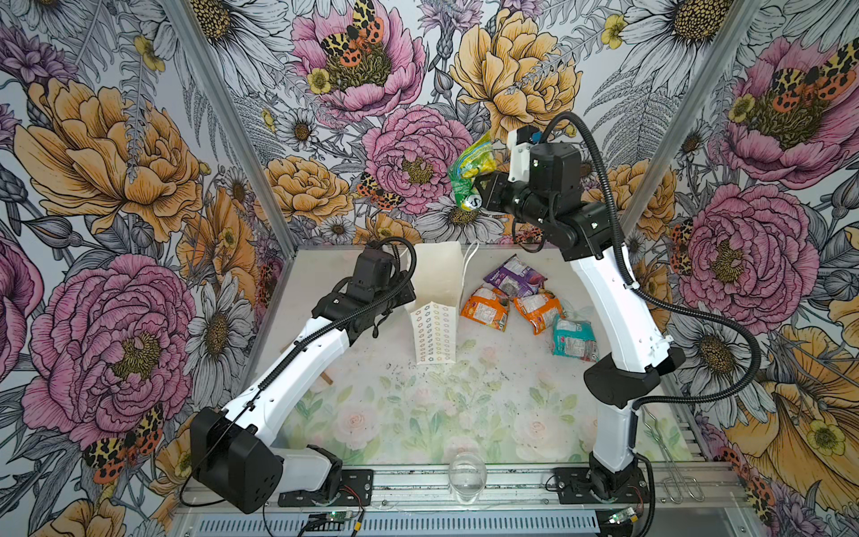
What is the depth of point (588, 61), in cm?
82.2
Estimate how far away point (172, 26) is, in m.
0.719
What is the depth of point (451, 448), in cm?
80.9
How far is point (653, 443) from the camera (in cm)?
82.1
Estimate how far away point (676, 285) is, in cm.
96.6
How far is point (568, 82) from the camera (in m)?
0.858
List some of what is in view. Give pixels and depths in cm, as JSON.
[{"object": "purple snack packet", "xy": [515, 278], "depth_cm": 105.4}, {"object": "teal snack packet", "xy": [568, 339], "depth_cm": 95.0}, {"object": "clear plastic cup", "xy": [468, 473], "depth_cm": 78.6}, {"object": "aluminium front rail", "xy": [669, 484], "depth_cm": 77.2}, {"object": "metal tongs", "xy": [672, 486], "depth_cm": 76.4}]
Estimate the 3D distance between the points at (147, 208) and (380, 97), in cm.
57.3
